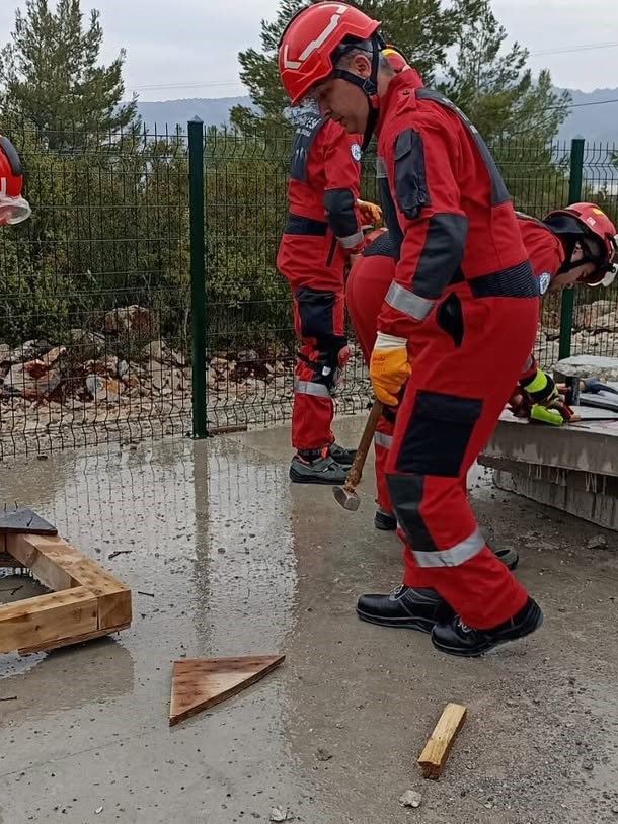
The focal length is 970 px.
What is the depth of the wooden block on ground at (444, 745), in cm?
282.2
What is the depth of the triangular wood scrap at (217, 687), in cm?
321.1
